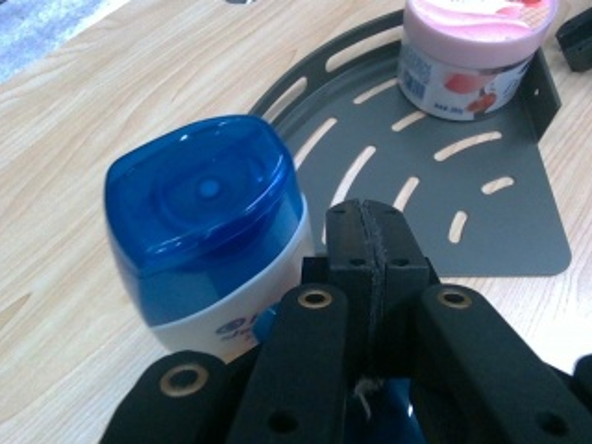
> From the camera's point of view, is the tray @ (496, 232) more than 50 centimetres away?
No
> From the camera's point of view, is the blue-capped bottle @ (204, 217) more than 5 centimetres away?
Yes
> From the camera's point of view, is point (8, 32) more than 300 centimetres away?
No
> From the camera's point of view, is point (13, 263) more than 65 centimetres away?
No
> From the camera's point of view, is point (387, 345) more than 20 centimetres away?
No
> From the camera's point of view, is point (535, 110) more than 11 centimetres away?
Yes
